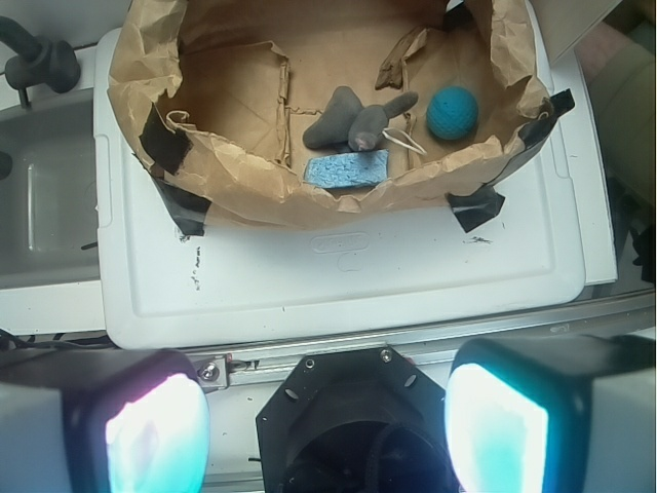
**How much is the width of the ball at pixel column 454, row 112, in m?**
roughly 0.039 meters

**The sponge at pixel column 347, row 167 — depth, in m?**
roughly 0.269 meters

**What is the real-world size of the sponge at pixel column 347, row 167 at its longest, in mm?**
roughly 67 millimeters

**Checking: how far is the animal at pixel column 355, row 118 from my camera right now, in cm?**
roughly 26.0 centimeters

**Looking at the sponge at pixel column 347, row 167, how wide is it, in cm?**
roughly 2.9 centimeters

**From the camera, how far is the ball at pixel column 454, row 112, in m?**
roughly 0.258 meters

